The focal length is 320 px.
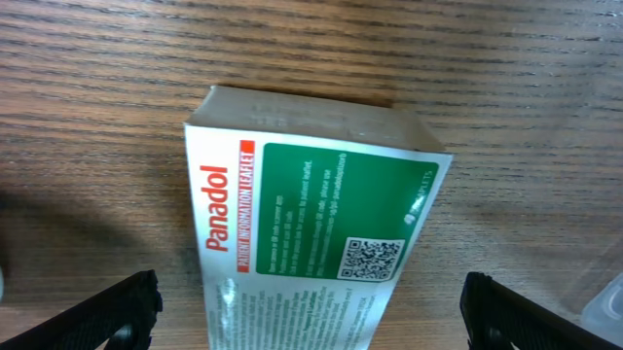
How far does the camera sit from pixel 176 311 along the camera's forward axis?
127 millimetres

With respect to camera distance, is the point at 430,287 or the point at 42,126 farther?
the point at 430,287

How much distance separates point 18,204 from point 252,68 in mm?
83

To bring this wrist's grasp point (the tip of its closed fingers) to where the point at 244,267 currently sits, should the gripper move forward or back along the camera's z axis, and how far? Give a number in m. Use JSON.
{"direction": "back", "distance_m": 0.020}

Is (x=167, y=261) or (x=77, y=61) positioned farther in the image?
(x=167, y=261)

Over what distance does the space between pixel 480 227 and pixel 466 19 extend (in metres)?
0.070

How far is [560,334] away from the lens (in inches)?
2.35

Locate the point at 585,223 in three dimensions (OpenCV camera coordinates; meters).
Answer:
(0.098, 0.017, 0.112)

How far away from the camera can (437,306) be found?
136mm

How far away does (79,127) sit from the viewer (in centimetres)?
8.1

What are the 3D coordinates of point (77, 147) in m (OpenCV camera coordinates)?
(-0.064, -0.008, 0.084)

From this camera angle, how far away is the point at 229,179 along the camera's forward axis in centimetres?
6.2

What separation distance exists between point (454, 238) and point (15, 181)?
0.456 ft

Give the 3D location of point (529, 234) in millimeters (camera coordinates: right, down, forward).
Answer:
(79, 21, 114)

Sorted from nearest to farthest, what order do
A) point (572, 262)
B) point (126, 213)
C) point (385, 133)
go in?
point (385, 133)
point (126, 213)
point (572, 262)

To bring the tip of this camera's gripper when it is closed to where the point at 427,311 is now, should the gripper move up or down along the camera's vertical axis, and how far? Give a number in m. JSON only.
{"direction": "down", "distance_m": 0.026}

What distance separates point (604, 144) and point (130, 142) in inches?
5.38

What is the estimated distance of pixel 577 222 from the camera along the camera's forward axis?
11.2 cm

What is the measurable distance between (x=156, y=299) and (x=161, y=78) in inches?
2.57

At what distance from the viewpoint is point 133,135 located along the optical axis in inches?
3.29

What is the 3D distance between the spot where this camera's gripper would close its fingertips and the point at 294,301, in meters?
0.013

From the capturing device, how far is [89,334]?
0.219ft

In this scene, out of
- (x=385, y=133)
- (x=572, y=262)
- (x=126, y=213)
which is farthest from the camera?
(x=572, y=262)

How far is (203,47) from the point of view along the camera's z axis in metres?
0.073

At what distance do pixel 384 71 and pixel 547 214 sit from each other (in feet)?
0.265

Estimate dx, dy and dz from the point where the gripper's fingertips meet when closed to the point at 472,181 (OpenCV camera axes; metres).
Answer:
(0.051, -0.032, 0.003)

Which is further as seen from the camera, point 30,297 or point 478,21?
point 30,297
